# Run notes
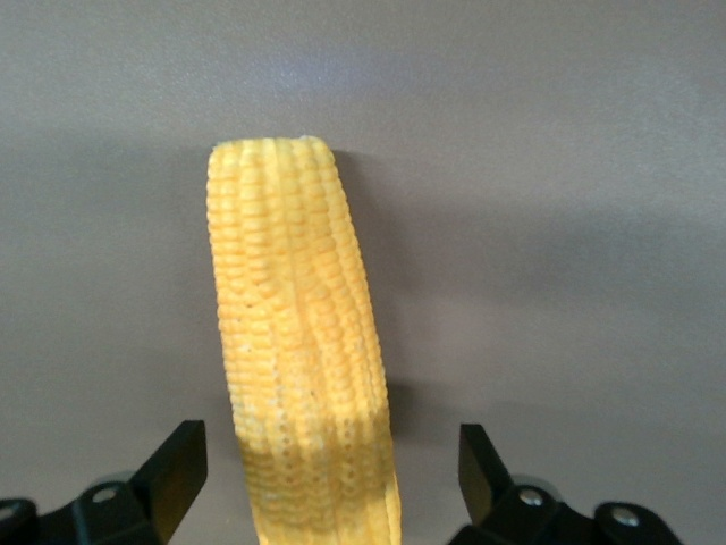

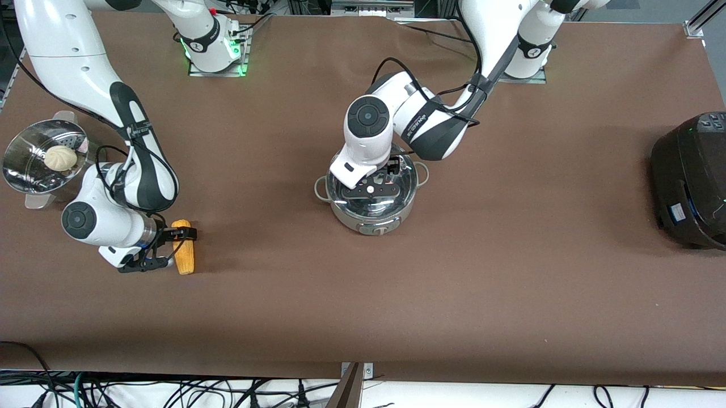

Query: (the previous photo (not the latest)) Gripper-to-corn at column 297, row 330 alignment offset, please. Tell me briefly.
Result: Shift 8mm to the left and 50mm up.
